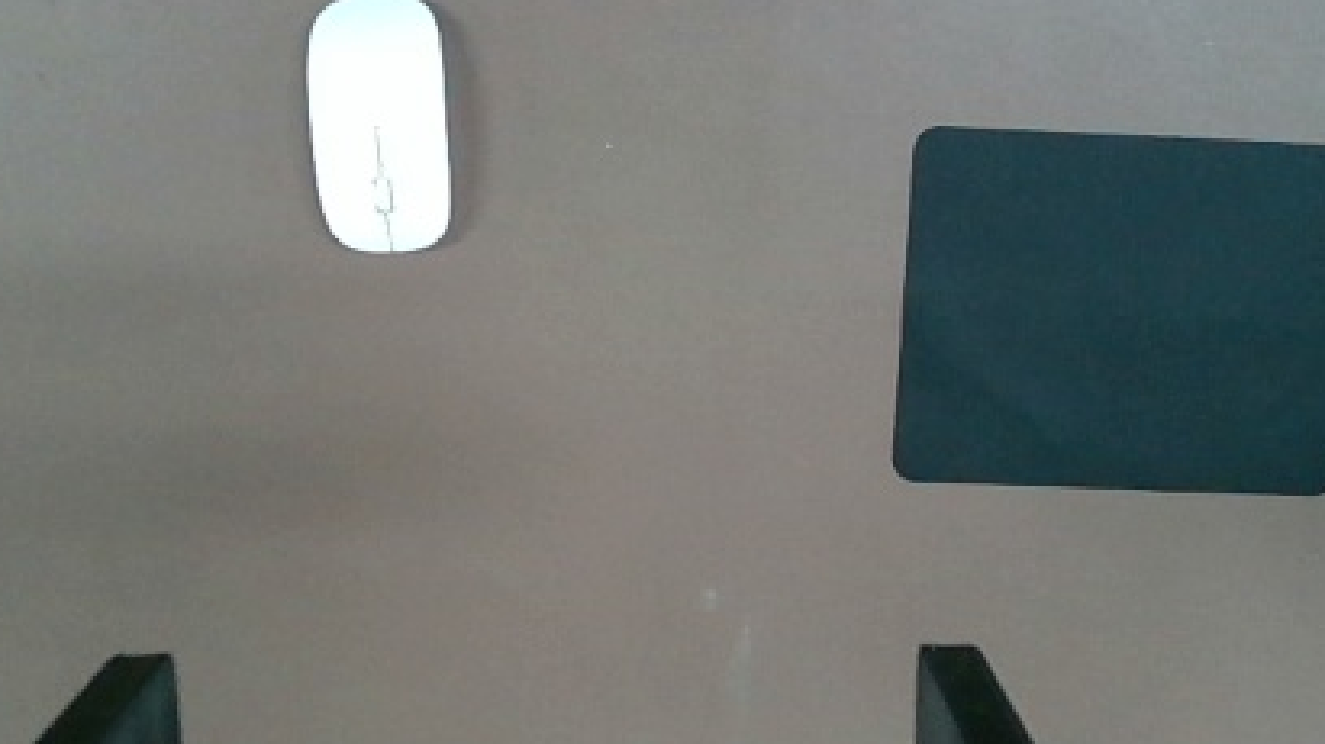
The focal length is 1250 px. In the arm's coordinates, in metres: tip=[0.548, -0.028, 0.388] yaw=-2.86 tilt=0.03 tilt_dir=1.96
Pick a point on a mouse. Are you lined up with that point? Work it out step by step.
Mouse: at (375, 43)
Spot straight below the gripper: (607, 236)
Error right in the picture ~ -0.099 m
Error up in the picture ~ 0.087 m
Picture right, in the arm's axes = (cos(yaw), sin(yaw)) = (cos(-2.86), sin(-2.86)) = (-0.961, -0.278)
Picture up, in the arm's axes = (-sin(yaw), cos(yaw)) = (0.278, -0.961)
Move = error right * picture right + error up * picture up = -0.099 * (-0.961, -0.278) + 0.087 * (0.278, -0.961) = (0.119, -0.056) m
Target = tip + move = (0.548, -0.028) + (0.119, -0.056) = (0.667, -0.084) m
Length of the move = sqrt(0.119**2 + (-0.056)**2) = 0.132 m
Lined up (within 0.02 m)? 0.132 >= 0.02, so no
